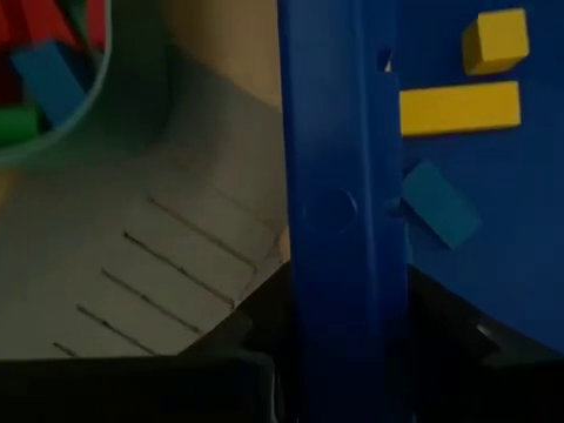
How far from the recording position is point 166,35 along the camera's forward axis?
0.287m

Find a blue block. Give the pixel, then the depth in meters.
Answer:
(438, 203), 0.233 meters

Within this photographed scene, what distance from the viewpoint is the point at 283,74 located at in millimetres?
82

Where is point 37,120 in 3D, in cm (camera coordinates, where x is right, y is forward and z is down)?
(-15.7, 25.7, -5.9)

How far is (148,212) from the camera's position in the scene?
0.295 metres

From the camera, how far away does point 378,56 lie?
8.3 cm

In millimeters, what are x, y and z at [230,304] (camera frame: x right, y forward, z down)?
(-38, 294, 71)

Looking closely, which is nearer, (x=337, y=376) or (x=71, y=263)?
(x=337, y=376)

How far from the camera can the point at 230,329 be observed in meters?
0.068

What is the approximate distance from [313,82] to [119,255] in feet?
0.848

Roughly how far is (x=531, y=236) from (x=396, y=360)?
9.37 inches

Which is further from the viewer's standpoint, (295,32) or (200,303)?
(200,303)

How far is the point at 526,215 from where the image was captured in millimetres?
259

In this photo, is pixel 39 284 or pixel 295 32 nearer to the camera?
pixel 295 32

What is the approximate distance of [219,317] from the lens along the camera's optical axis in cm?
29.5

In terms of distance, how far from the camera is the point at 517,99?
240mm

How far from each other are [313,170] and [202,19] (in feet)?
0.858

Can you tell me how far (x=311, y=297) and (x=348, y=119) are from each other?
38 millimetres
